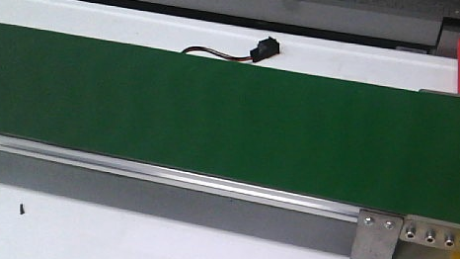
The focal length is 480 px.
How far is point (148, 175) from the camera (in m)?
0.399
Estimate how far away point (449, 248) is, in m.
0.365
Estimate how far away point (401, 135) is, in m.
0.416
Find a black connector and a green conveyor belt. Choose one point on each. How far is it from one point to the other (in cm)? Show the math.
Black connector: at (267, 48), depth ≈ 60.0 cm
Green conveyor belt: at (365, 145), depth ≈ 40.7 cm
Difference in the image plane ≈ 16.2 cm
Depth difference = 60.0 − 40.7 = 19.3 cm
Straight-line distance = √(difference in the image plane² + depth difference²) = √(16.2² + 19.3²) = 25.2 cm
